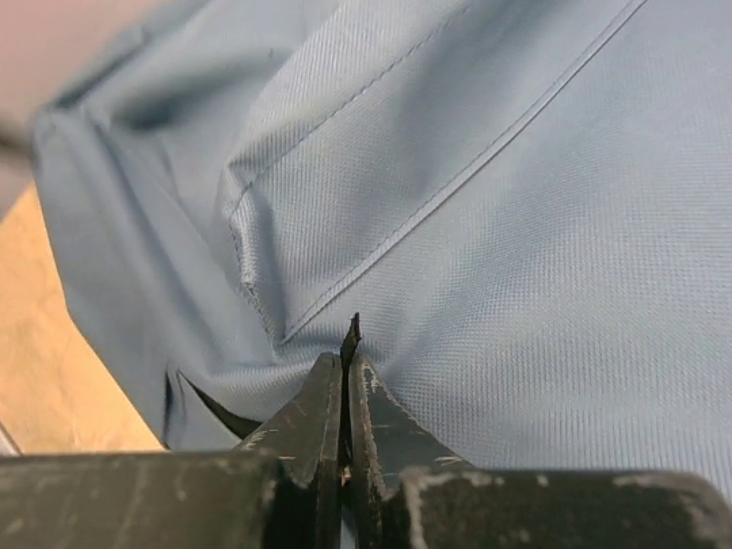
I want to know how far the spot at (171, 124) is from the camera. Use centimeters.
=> approximately 23.2 cm
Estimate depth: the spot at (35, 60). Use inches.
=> approximately 16.3 in
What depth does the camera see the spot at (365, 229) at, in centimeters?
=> approximately 16.6 cm
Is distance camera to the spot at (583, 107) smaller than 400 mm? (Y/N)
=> Y
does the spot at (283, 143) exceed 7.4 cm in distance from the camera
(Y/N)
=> Y
